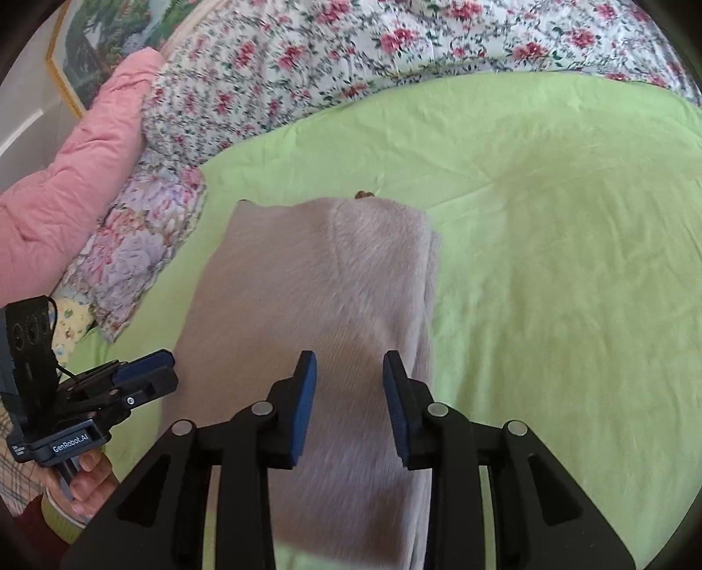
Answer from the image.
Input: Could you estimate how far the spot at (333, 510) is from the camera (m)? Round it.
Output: 0.10 m
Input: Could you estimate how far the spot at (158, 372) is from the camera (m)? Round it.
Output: 0.15 m
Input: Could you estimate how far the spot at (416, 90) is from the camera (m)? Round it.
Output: 0.30 m
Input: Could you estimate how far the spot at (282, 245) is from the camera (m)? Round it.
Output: 0.21 m
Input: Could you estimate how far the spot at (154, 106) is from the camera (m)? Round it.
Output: 0.40 m
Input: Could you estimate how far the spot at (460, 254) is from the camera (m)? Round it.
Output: 0.21 m
